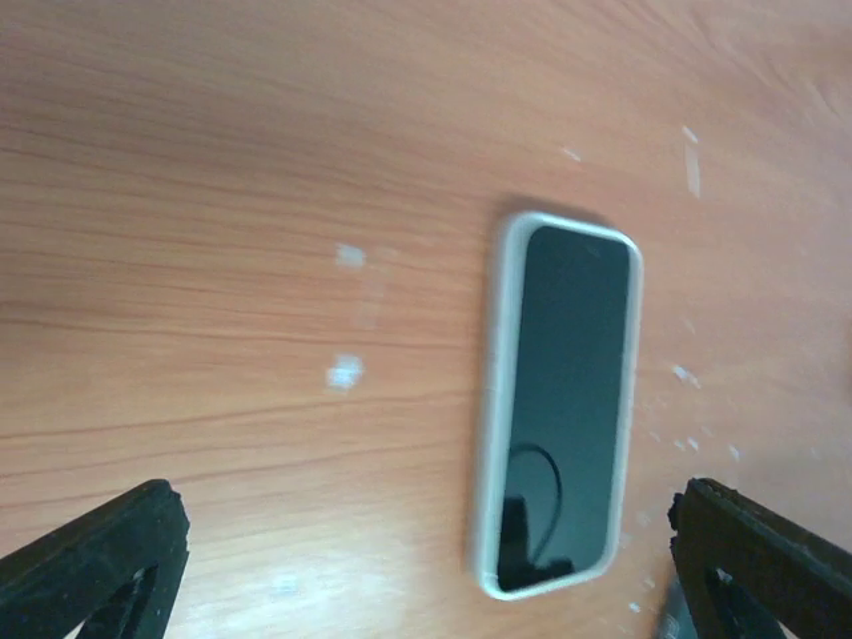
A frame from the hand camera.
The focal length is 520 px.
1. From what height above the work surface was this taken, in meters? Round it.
0.16 metres
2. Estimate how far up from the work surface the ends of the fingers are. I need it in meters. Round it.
0.08 metres
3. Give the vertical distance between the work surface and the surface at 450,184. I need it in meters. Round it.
0.00 metres
